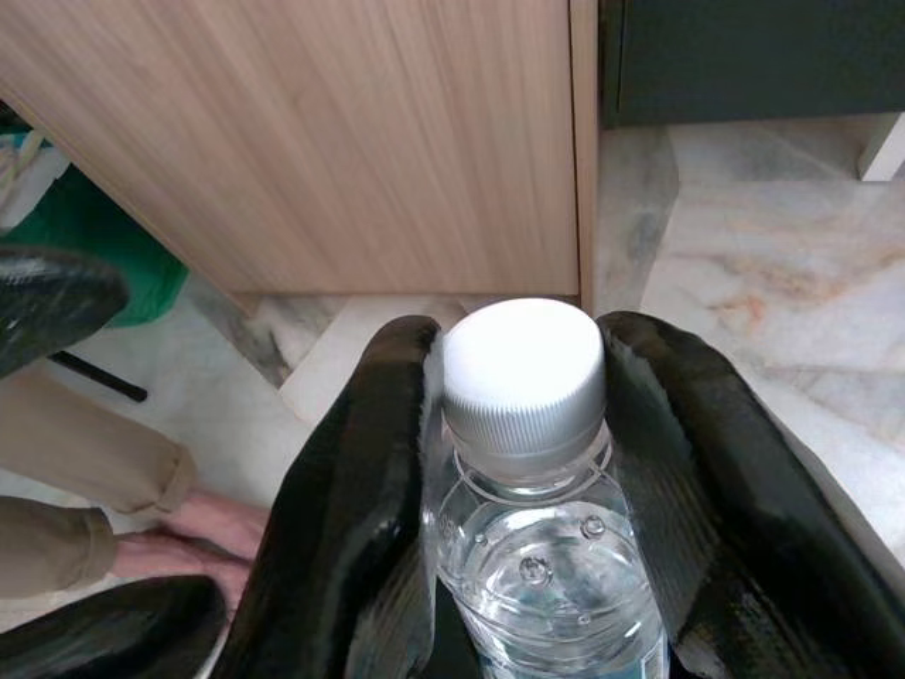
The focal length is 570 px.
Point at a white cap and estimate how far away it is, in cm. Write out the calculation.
Location: (523, 360)
Opposite edges: (521, 299), (526, 477)
Size in the image = √((526 − 521)² + (477 − 299)²) = 178 px
Physical size ≈ 3.1 cm
Depth = focal length × physical size / size in the image = 570 × 3.1 / 178 = 9.9 cm
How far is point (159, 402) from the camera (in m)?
0.952
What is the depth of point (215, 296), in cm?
102.7
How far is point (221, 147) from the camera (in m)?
0.602
